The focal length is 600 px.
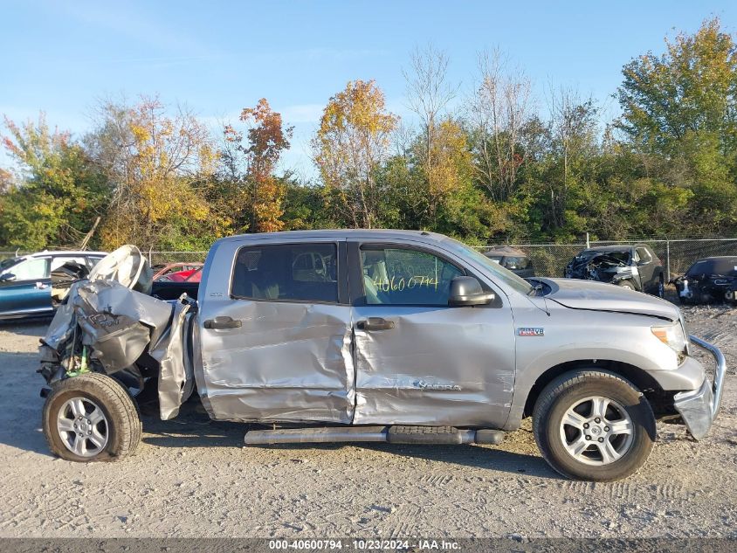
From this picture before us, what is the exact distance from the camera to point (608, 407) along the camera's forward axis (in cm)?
446

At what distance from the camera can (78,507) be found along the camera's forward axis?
4.26 m

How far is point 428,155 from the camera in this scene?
97.6 feet

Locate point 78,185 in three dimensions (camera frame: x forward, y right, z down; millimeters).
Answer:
(29525, -14230, -4451)

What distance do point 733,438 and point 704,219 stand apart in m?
24.9

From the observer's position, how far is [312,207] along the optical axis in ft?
102

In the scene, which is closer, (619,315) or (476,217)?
(619,315)

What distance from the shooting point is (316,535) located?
3.74 meters

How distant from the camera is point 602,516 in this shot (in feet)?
12.8

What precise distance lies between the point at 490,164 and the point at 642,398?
28.4 meters

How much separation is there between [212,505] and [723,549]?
3.21 meters

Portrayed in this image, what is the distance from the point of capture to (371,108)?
91.6 ft

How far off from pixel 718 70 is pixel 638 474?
96.7 ft

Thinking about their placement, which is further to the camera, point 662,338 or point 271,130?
point 271,130

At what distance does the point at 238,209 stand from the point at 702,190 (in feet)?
70.8

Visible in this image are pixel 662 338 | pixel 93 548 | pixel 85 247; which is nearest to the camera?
pixel 93 548

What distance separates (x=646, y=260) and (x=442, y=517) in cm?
1423

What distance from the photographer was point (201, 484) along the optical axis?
4.61 m

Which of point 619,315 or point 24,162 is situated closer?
point 619,315

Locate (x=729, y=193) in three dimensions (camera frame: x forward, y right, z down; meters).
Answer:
(25.90, 15.53, -3.57)

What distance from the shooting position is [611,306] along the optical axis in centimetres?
453

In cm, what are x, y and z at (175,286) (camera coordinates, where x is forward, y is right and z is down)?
(713, -228, 11)

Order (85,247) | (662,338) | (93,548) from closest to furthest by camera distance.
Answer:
(93,548) → (662,338) → (85,247)
